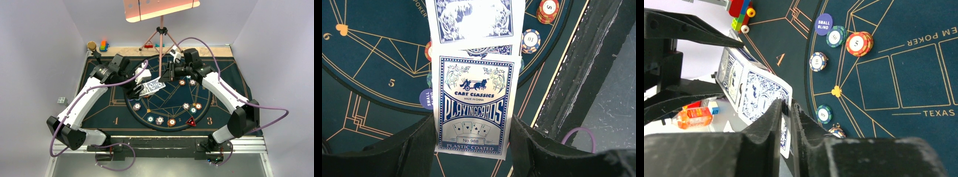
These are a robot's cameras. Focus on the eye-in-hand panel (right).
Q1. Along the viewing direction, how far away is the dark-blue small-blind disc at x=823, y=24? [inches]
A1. 15.3 in

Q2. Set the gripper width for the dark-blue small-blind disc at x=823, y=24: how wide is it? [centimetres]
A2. 4.7 cm

